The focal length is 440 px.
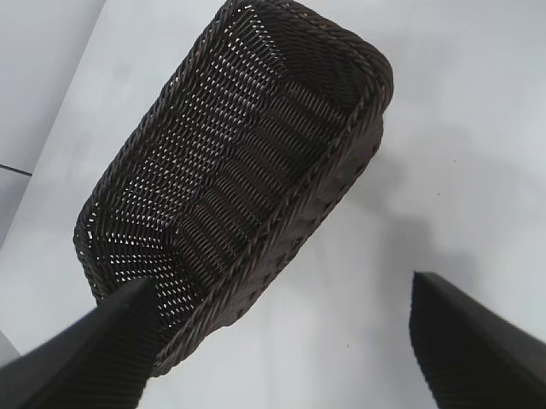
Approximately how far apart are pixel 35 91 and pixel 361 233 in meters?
0.592

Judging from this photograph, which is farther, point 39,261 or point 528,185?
point 39,261

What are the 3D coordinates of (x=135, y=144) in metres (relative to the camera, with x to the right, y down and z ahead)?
(-0.124, -0.045, 0.387)

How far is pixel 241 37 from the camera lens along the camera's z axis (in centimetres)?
38.0

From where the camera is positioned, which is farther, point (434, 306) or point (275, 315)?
point (275, 315)

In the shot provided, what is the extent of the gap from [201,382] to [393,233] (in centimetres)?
21.0

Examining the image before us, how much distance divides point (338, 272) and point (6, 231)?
0.576 metres

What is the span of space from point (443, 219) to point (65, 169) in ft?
1.678

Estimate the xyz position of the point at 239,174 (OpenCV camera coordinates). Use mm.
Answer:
(-36, -20, 425)

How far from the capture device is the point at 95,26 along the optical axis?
711mm

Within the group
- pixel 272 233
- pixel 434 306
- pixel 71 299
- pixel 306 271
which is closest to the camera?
pixel 434 306

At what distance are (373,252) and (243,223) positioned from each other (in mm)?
128

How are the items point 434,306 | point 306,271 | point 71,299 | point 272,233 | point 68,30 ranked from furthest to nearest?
1. point 68,30
2. point 71,299
3. point 306,271
4. point 272,233
5. point 434,306

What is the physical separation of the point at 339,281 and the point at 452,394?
249mm

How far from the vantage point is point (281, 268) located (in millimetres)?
370

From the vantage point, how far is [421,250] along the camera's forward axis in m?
0.321

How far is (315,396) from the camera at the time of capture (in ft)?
1.076

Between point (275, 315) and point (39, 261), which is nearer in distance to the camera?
point (275, 315)

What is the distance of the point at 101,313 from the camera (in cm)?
9.7

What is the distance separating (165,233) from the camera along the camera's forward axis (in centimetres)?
44.9

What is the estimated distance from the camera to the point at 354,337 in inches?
12.84

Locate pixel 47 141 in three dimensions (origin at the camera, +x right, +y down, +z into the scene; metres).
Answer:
(-0.345, -0.080, 0.666)

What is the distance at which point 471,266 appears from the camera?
0.987 feet
